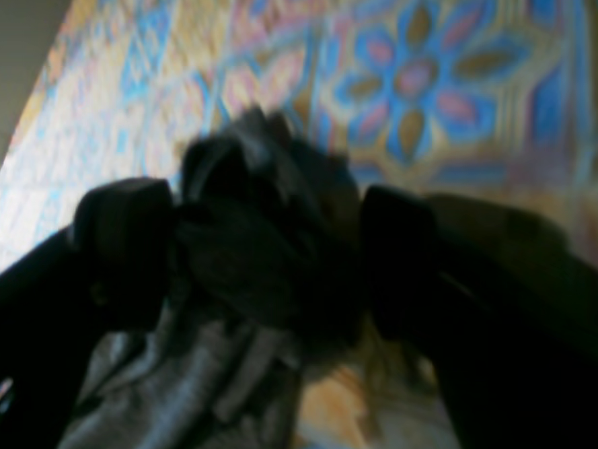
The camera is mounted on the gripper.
Could you estimate how far pixel (x=385, y=145) is from the camera? Roughly is fine.
=> 0.14 meters.
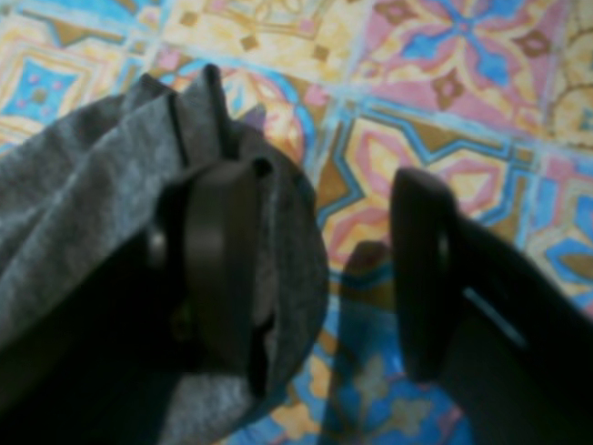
Could you estimate how far pixel (x=288, y=149) is from the camera? Roughly is fine.
=> 0.21 meters.
